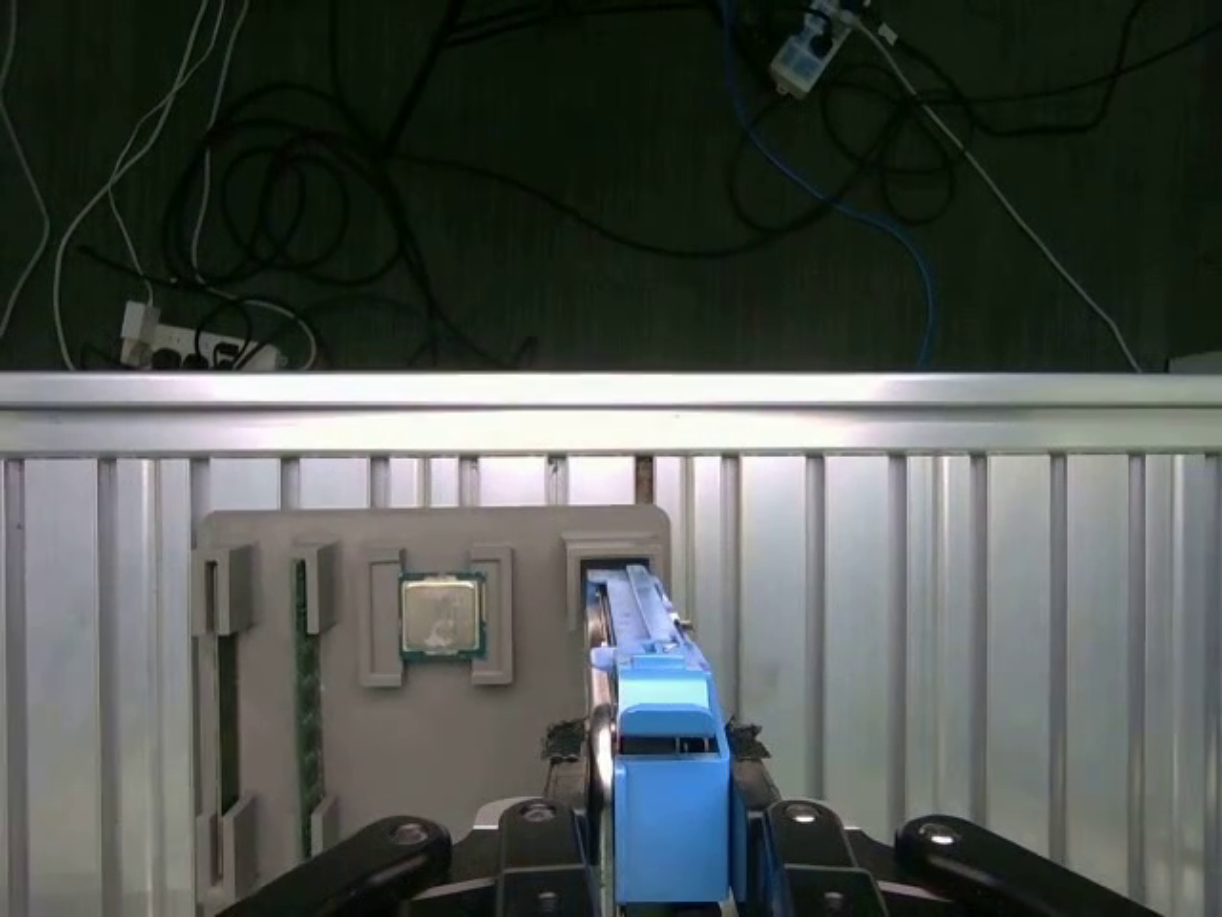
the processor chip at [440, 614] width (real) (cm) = 3.5
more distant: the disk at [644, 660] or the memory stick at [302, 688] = memory stick
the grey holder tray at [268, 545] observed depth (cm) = 32.1
